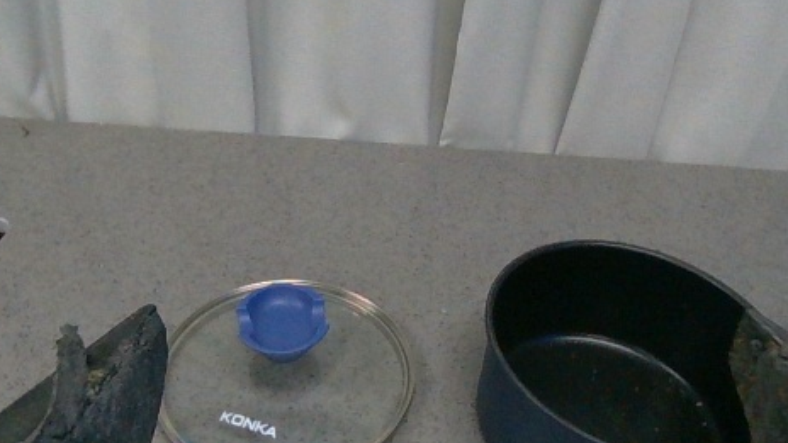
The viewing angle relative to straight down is 55°.
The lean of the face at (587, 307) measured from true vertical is 0°.
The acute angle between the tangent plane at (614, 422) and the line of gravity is 86°.
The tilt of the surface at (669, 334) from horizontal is 90°.
